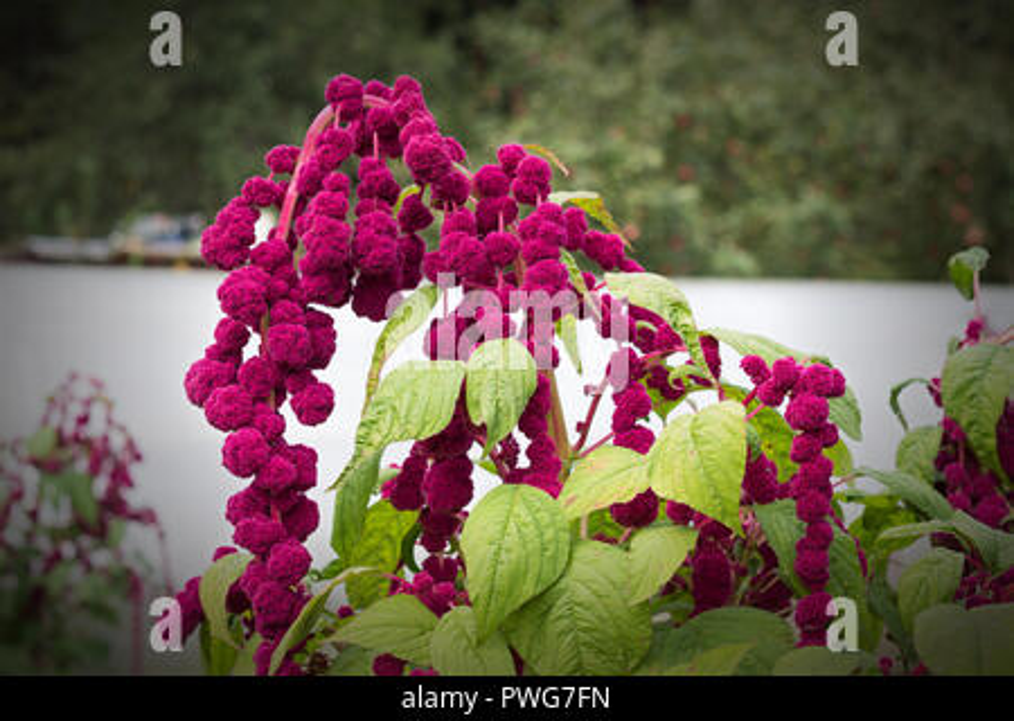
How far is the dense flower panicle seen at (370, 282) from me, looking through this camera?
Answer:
0.893 m
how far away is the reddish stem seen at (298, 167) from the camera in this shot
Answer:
0.898 m
